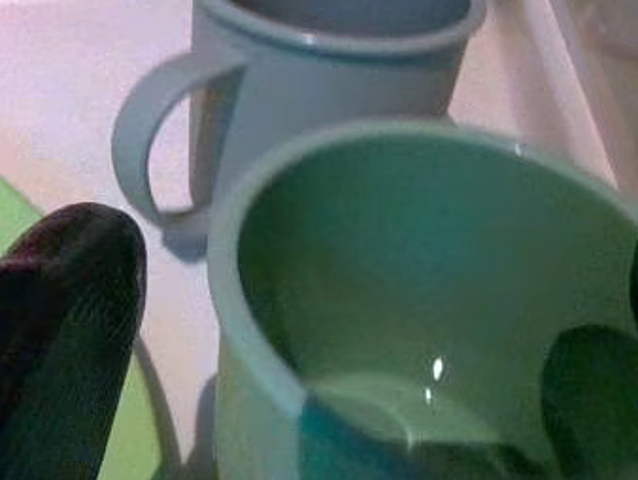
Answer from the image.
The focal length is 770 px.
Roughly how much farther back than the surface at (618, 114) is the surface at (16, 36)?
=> 7.5 cm
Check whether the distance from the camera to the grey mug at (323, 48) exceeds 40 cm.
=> no
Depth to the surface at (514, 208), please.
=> 15.3 cm
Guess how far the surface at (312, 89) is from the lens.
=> 18.5 cm
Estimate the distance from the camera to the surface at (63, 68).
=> 29.8 cm
